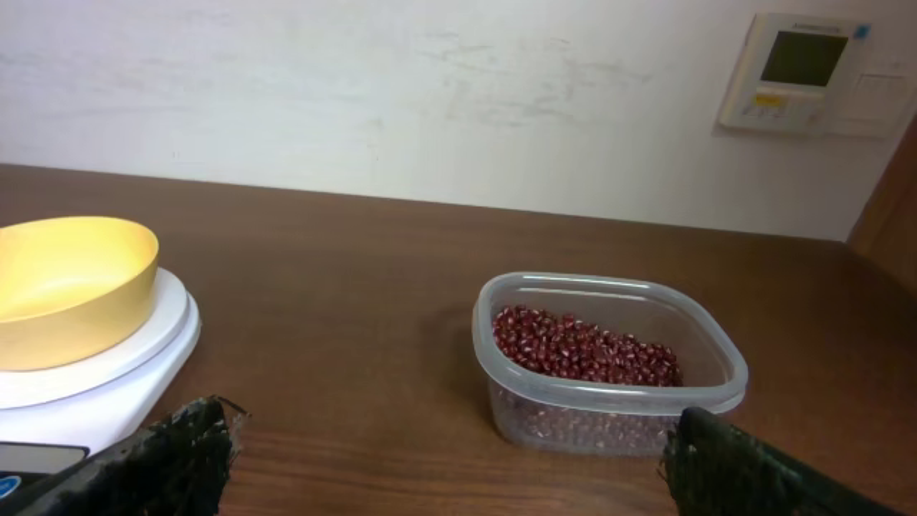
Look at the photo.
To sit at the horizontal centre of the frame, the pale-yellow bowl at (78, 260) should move right.
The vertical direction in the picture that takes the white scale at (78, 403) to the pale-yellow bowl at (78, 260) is up.
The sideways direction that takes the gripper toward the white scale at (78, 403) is left.
